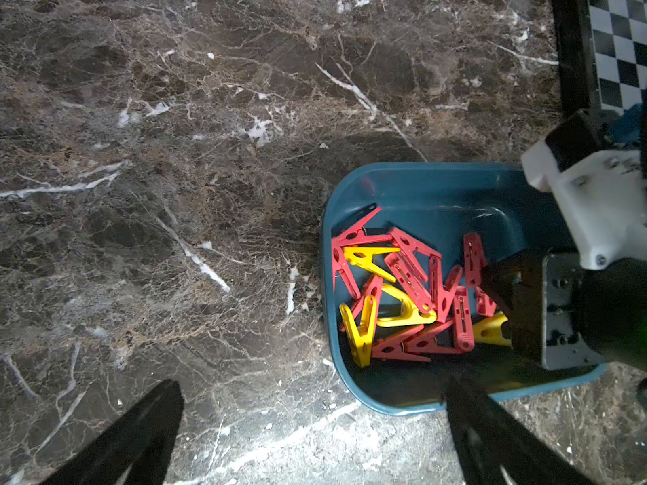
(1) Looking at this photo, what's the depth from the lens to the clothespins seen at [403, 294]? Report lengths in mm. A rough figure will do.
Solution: 249 millimeters
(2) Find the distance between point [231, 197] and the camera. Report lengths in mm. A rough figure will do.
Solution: 241 millimeters
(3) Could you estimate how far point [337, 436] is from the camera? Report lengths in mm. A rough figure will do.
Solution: 234 millimeters
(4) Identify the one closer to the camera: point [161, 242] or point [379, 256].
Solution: Point [161, 242]
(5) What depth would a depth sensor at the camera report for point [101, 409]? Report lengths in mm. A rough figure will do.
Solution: 196 millimeters
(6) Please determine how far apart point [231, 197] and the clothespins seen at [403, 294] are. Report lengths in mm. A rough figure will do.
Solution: 175 millimeters
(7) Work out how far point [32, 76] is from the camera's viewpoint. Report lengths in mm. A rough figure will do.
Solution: 214 millimeters
